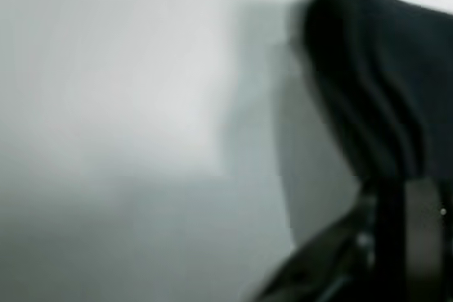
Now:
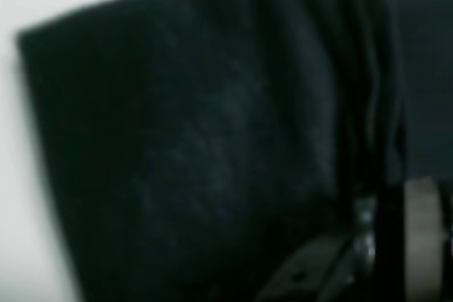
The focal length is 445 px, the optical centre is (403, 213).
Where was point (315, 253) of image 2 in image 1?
on the gripper
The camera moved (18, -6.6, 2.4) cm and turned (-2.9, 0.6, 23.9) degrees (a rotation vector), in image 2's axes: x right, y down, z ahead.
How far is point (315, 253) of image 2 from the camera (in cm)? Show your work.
Same point in image 1: it moves with the camera, so can't triangulate
Estimated depth ≈ 9.6 cm
